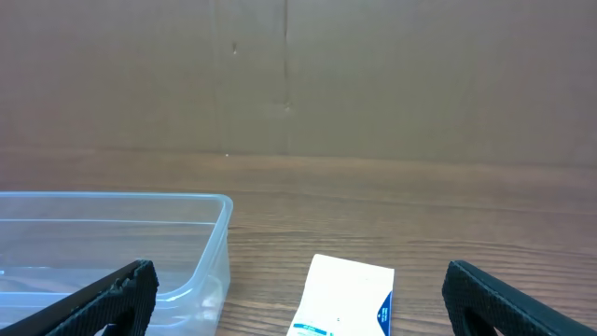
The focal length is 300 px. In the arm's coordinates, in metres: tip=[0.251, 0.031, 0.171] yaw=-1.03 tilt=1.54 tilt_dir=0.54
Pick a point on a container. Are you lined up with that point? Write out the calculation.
Container: pixel (76, 233)
Where the gripper would land if lowered straight down: below the picture
Offset right in the picture: about -0.275 m
Offset up in the picture: about 0.224 m
Picture right, in the arm's axes = (cos(yaw), sin(yaw)) = (cos(-1.03), sin(-1.03)) = (0.515, -0.857)
Picture up, in the arm's axes = (-sin(yaw), cos(yaw)) = (0.857, 0.515)
Move = offset right * picture right + offset up * picture up = -0.275 * (0.515, -0.857) + 0.224 * (0.857, 0.515) = (0.050, 0.351) m
New position = tip + move = (0.251, 0.031) + (0.050, 0.351) = (0.301, 0.382) m
Length of the move = sqrt(0.050^2 + 0.351^2) = 0.355 m
Lined up (within 0.02 m)? 0.355 >= 0.02, so no
